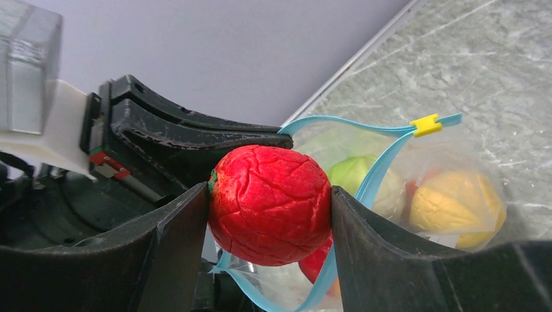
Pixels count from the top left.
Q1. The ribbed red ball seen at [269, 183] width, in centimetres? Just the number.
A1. 5.7

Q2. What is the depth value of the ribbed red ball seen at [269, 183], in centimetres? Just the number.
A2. 12.8

